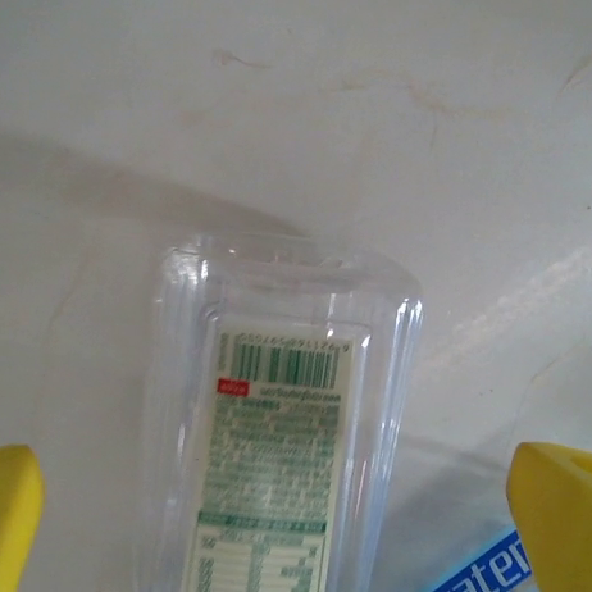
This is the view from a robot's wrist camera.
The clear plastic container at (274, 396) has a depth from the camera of 97 mm.
